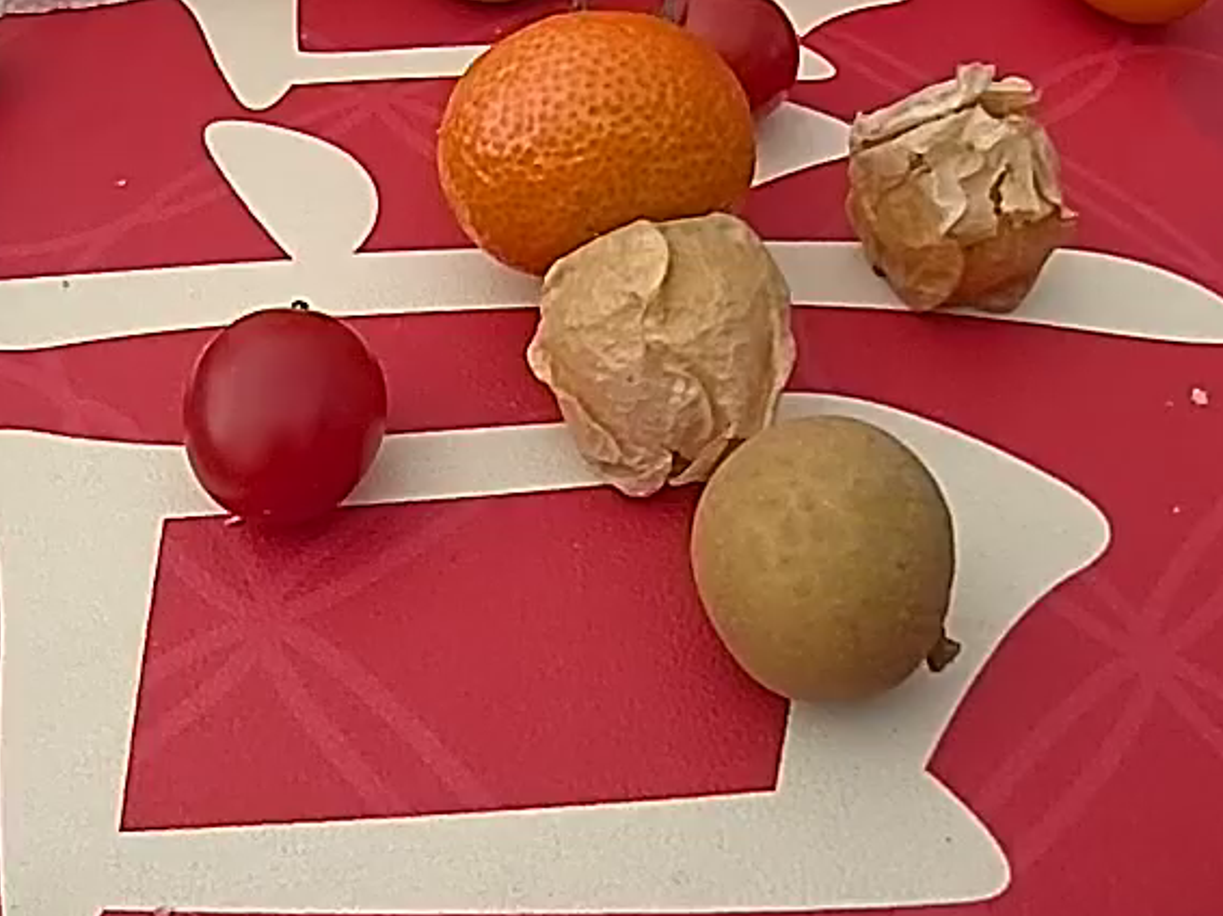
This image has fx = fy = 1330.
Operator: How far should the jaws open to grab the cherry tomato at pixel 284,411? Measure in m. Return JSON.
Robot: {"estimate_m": 0.022}
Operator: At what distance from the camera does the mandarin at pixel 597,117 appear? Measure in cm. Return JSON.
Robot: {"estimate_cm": 13.9}
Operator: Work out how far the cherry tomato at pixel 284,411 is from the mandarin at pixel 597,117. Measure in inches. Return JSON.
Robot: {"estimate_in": 1.8}
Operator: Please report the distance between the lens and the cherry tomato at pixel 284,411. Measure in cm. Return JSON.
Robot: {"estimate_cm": 13.2}
